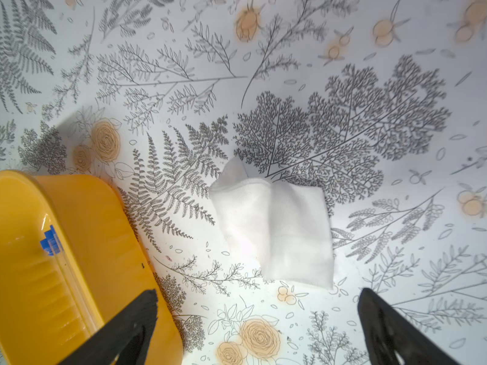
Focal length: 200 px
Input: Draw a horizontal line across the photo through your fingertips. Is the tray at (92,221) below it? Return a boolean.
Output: False
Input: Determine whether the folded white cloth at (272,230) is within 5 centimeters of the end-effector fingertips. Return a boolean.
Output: False
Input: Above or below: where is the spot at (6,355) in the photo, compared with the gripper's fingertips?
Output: Below
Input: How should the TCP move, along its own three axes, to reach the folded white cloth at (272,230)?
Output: 1.4 centimeters right, 2.0 centimeters down, 7.3 centimeters forward
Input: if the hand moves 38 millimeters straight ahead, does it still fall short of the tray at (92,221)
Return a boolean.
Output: True
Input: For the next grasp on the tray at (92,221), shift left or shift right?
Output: left
